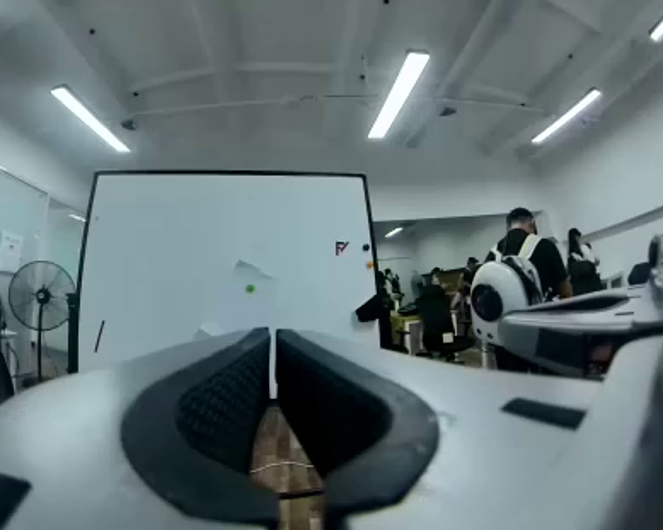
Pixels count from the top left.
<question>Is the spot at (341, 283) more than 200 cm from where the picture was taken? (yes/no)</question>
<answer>no</answer>
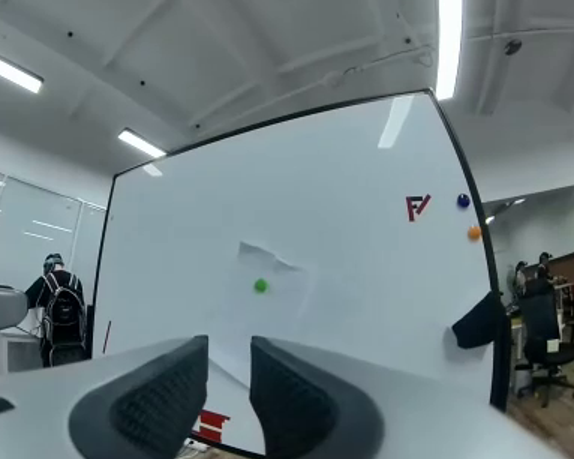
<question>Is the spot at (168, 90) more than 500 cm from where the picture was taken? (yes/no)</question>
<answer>no</answer>
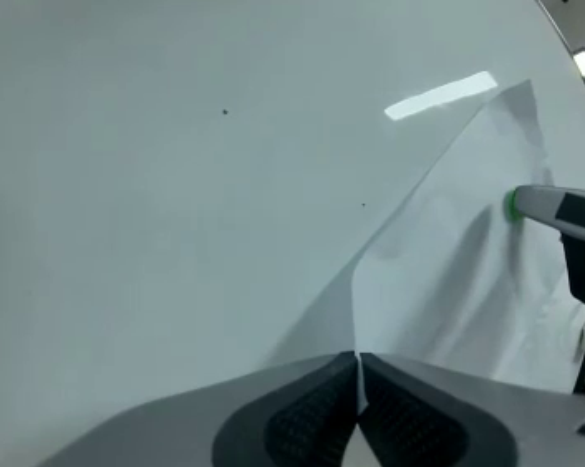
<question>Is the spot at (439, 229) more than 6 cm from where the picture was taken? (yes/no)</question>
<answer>yes</answer>
